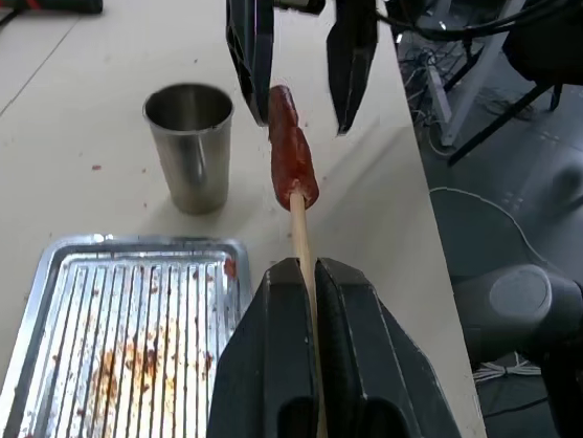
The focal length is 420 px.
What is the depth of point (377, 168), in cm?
34.9
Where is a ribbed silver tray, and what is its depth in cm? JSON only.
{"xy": [129, 323], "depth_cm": 25.7}
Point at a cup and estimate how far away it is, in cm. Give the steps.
Position in the image: (187, 115)
Opposite edges: (180, 83), (220, 207)
Size in pixels = √((220 - 180)² + (207 - 83)²) = 130 px
Physical size ≈ 9.2 cm
Distance = focal length × physical size / size in pixels = 420 × 9.2 / 130 = 29.7 cm
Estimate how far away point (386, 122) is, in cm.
39.2
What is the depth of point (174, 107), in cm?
29.8
